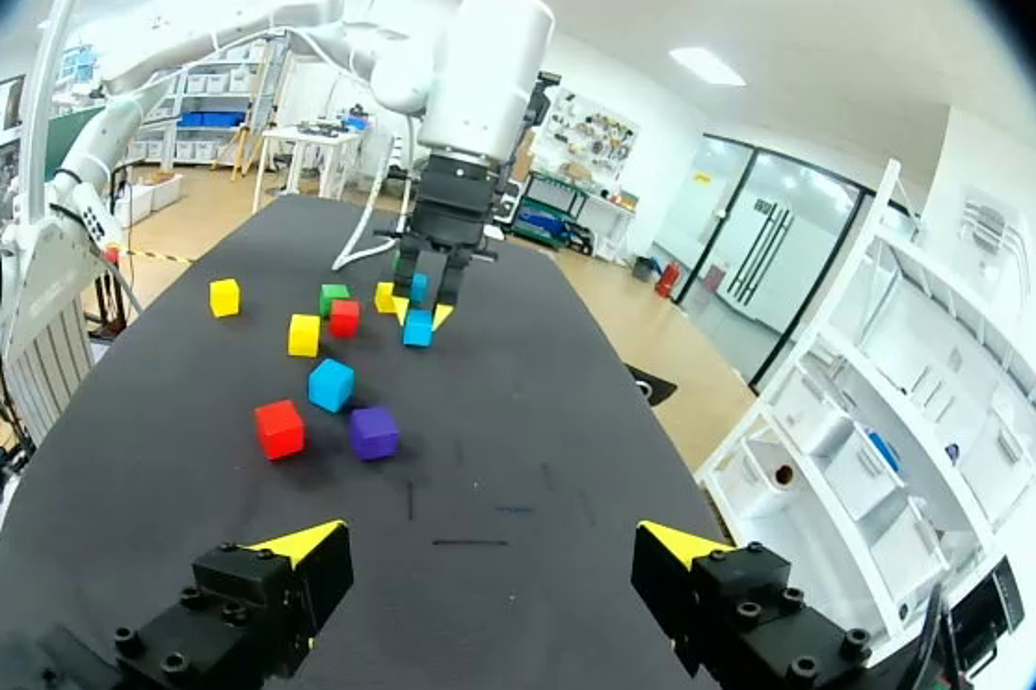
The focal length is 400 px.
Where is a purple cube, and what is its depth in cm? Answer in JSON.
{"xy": [372, 426], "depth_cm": 28.8}
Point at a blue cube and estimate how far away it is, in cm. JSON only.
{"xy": [332, 384], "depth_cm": 30.8}
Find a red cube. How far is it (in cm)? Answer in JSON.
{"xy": [278, 421], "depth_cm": 25.3}
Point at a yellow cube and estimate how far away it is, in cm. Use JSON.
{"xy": [224, 291], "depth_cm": 34.5}
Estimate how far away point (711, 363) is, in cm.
316.7
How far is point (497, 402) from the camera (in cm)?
41.4
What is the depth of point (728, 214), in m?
3.61
